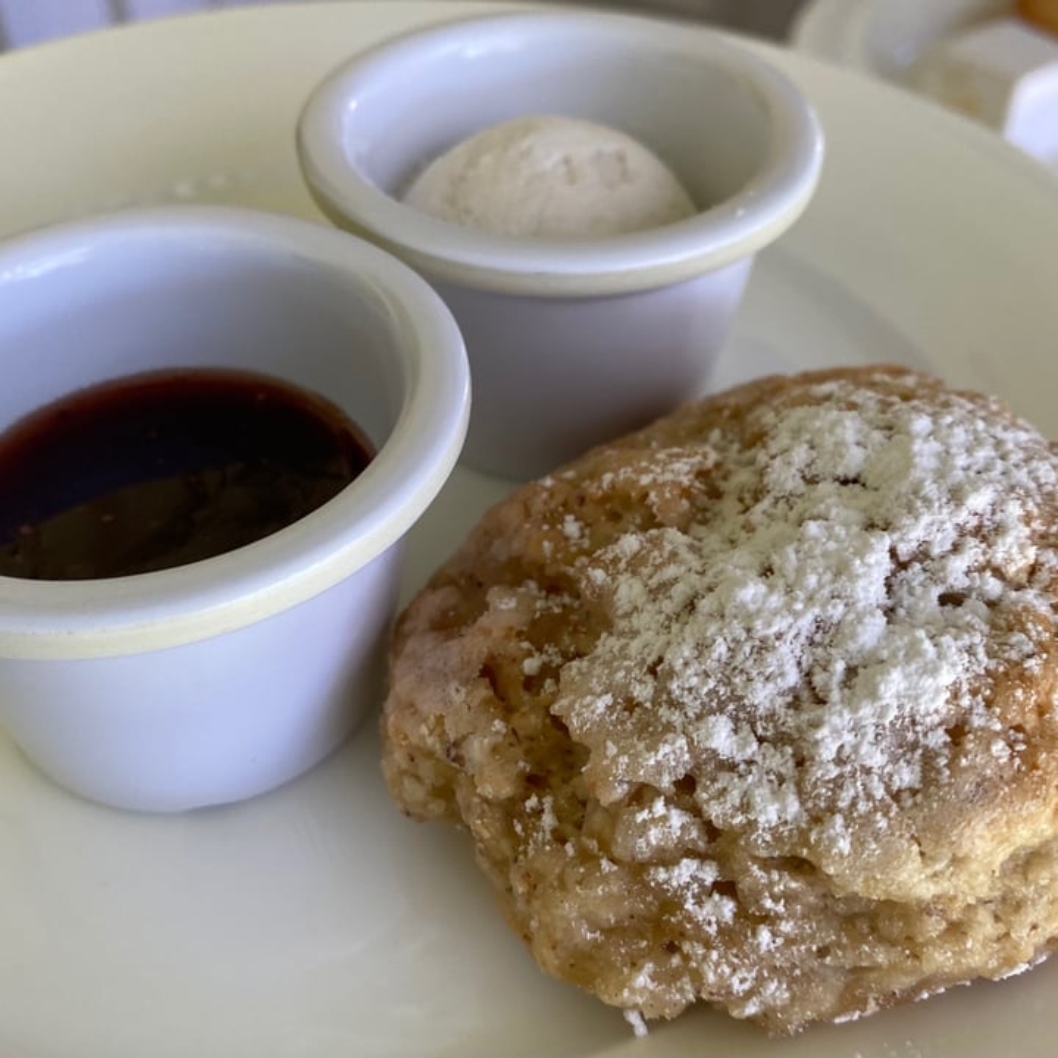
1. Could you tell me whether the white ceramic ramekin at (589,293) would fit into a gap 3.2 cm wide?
No.
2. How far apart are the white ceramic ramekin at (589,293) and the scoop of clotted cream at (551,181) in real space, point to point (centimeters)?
2.4 cm.
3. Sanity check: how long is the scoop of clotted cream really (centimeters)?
3.6 cm.
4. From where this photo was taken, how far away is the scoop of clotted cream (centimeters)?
25.4 cm.
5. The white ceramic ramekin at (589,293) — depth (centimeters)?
23.7 cm.
